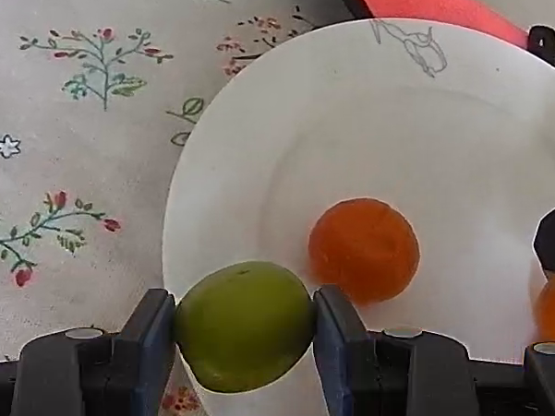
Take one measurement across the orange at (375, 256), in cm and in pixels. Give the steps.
Real size ≈ 3.5 cm
Endpoints: (316, 221), (412, 278)
Size in pixels = √((412 − 316)² + (278 − 221)²) = 112 px
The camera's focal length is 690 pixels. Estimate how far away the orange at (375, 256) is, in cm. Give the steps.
Distance from the camera = focal length × real size / size in pixels = 690 × 3.5 / 112 = 21.6 cm
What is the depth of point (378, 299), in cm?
20.6
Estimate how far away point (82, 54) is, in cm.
26.5
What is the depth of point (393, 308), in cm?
21.8
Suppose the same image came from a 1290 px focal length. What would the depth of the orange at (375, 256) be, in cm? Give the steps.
Distance from the camera = focal length × real size / size in pixels = 1290 × 3.5 / 112 = 40.3 cm
